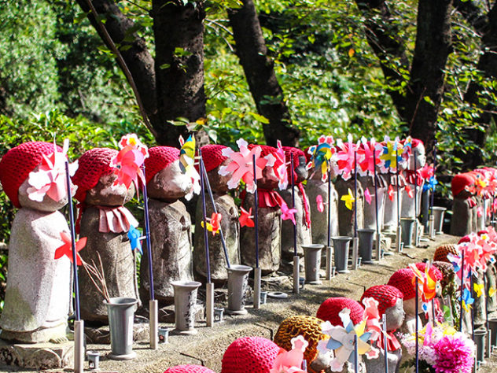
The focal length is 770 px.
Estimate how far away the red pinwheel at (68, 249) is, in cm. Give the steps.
Opposite edges: (54, 255), (82, 262)
Real size: about 11.6 cm
Apparent size = sqrt((82 - 54)^2 + (262 - 255)^2) = 29 px
Depth = focal length * real size / apparent size = 770 * 11.6 / 29 = 308.0 cm
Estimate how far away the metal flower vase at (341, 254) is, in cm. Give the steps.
Opposite edges: (342, 236), (342, 273)
Real size: about 27.0 cm
Apparent size = 273 - 236 = 37 px
Depth = focal length * real size / apparent size = 770 * 27.0 / 37 = 561.9 cm
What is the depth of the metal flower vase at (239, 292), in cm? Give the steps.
Opposite edges: (239, 264), (236, 314)
Real size: about 27.9 cm
Apparent size = sqrt((239 - 236)^2 + (314 - 264)^2) = 50 px
Depth = focal length * real size / apparent size = 770 * 27.9 / 50 = 429.7 cm
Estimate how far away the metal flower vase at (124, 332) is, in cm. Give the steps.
Opposite edges: (122, 297), (122, 359)
Real size: about 27.3 cm
Apparent size = 359 - 297 = 62 px
Depth = focal length * real size / apparent size = 770 * 27.3 / 62 = 339.0 cm
